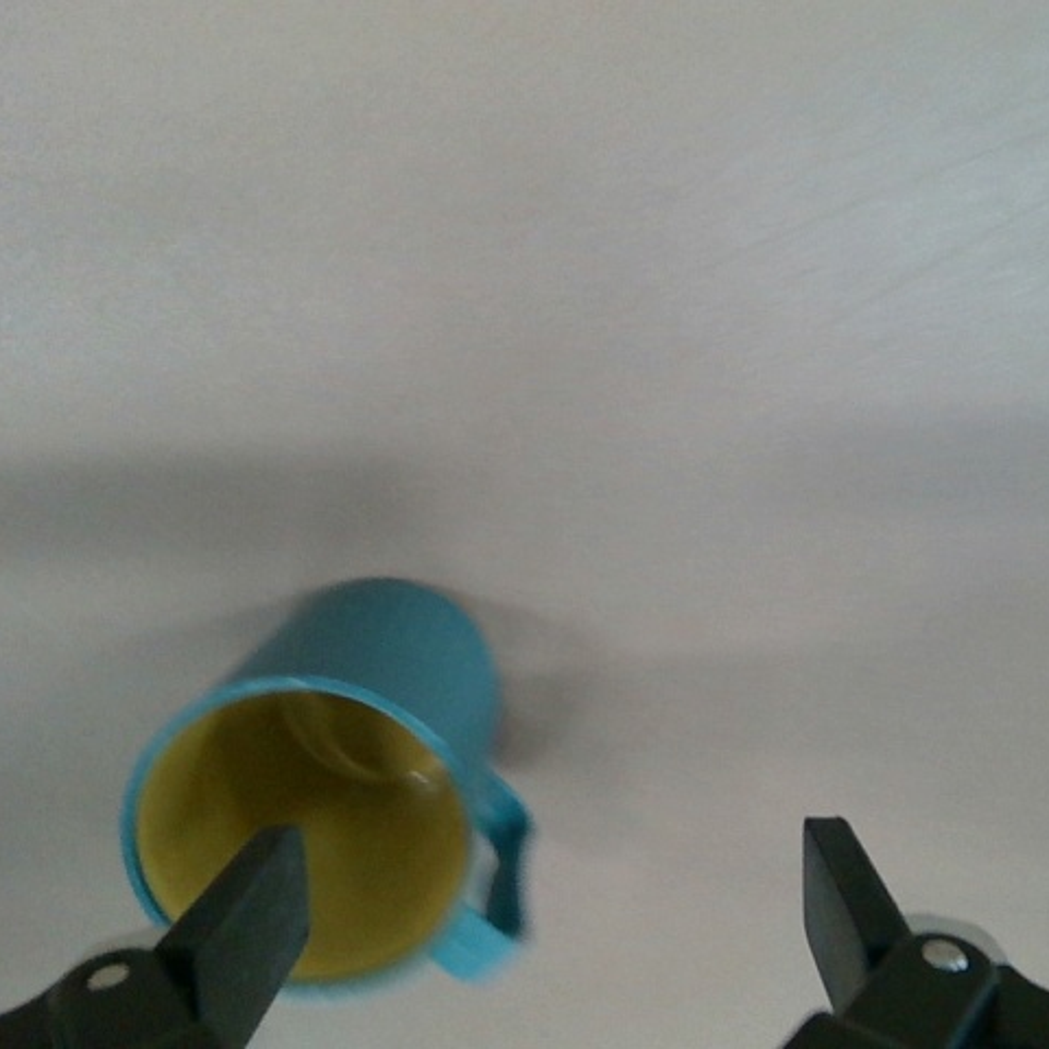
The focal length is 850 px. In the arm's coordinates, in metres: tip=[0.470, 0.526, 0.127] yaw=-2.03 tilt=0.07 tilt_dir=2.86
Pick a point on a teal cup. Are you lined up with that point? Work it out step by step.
Teal cup: at (357, 755)
Spot straight below the gripper: (572, 633)
Offset right in the picture ≈ -0.076 m
Offset up in the picture ≈ -0.042 m
Picture right, in the arm's axes = (cos(yaw), sin(yaw)) = (cos(-2.03), sin(-2.03)) = (-0.443, -0.896)
Picture up, in the arm's axes = (-sin(yaw), cos(yaw)) = (0.896, -0.443)
Move = offset right * picture right + offset up * picture up = -0.076 * (-0.443, -0.896) + (-0.042) * (0.896, -0.443) = (-0.004, 0.087) m
New position = tip + move = (0.470, 0.526) + (-0.004, 0.087) = (0.466, 0.613) m
Distance to move = sqrt((-0.004)^2 + 0.087^2) = 0.087 m
Lined up (within 0.02 m)? 0.087 >= 0.02, so no
